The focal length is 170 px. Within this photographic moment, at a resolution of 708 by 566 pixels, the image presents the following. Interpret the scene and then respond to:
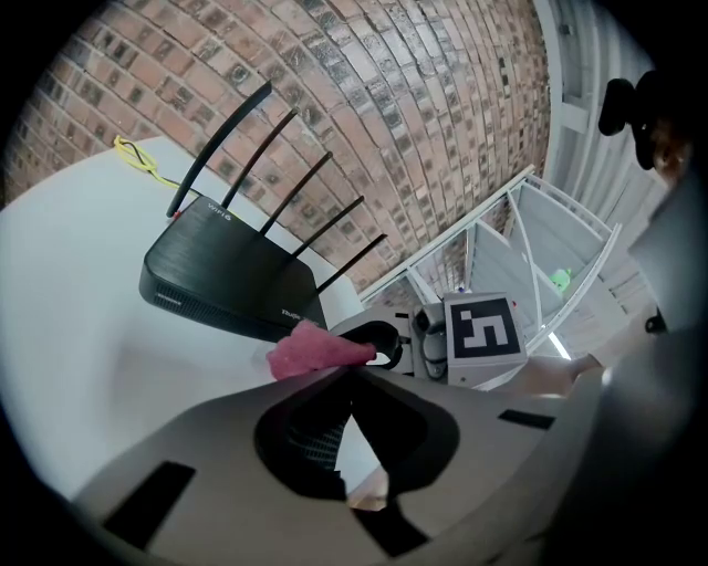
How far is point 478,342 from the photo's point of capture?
4.26 inches

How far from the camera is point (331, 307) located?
1.434 feet

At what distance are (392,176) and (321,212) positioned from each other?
0.262 m

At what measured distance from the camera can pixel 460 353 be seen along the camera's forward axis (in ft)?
0.362

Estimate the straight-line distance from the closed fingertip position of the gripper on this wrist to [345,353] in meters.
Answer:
0.050

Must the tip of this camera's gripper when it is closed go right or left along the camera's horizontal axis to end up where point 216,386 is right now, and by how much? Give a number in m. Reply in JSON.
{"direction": "left", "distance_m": 0.138}

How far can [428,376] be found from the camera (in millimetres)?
130

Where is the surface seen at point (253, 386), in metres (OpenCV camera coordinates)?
(-0.109, 0.117, 0.148)

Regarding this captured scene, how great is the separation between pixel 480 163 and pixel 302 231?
812 millimetres

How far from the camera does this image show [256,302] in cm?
17.5

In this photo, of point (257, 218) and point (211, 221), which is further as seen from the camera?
point (257, 218)

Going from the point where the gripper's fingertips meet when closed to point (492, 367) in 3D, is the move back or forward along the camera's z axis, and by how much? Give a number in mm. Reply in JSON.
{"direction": "back", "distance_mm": 19}

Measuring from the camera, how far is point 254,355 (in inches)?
6.95

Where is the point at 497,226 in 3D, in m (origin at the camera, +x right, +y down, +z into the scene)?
(1.032, -0.385, 0.954)

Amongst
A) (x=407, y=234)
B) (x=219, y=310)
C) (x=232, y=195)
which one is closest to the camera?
(x=219, y=310)

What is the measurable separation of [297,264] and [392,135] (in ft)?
1.506

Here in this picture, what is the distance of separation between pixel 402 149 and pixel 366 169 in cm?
13.5

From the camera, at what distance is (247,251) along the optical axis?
0.212 metres

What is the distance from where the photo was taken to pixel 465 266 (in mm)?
1165

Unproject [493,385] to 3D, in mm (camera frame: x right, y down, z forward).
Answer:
(101, 77, 87)

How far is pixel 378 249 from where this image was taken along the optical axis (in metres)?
0.713

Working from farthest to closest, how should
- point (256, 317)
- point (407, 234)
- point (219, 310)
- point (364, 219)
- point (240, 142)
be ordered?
point (407, 234) > point (364, 219) > point (240, 142) > point (256, 317) > point (219, 310)

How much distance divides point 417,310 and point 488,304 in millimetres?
72

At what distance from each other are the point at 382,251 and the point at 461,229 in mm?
419

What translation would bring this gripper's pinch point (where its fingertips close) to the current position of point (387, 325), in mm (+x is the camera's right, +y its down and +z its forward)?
(30, -2, 69)

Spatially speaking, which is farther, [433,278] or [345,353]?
[433,278]

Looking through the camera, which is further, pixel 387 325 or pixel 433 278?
pixel 433 278
